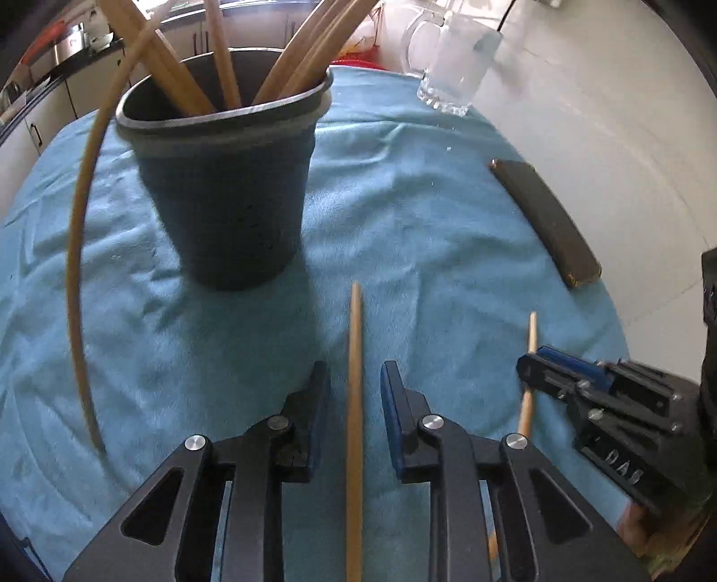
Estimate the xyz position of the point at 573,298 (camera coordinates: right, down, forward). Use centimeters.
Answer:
(19.6, 0.0, 19.2)

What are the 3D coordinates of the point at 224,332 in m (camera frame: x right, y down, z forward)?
(-0.066, 0.017, 0.127)

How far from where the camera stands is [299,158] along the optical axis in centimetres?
9.0

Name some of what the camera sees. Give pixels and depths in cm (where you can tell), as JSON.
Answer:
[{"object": "long thin bent cane", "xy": [74, 269]}, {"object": "long wooden stick", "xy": [355, 358], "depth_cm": 13.2}, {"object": "dark utensil holder", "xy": [229, 188], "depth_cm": 7.7}, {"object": "shorter stick", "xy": [531, 349]}]

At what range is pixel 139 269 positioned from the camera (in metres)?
0.127

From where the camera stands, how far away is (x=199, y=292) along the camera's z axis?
0.132 m

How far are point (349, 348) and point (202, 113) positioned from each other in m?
0.131

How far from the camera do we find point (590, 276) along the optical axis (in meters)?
0.202

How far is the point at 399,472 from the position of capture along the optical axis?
0.225ft

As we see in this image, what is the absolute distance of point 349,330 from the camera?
141 mm

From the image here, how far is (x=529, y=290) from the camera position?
182 millimetres

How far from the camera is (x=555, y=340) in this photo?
0.548 ft

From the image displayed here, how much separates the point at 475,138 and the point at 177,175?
0.337m

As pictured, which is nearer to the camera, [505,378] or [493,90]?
[505,378]

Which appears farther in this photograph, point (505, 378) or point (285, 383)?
point (505, 378)

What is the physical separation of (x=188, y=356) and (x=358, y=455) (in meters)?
0.095

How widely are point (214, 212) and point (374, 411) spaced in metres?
0.110

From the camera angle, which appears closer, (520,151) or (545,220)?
(545,220)
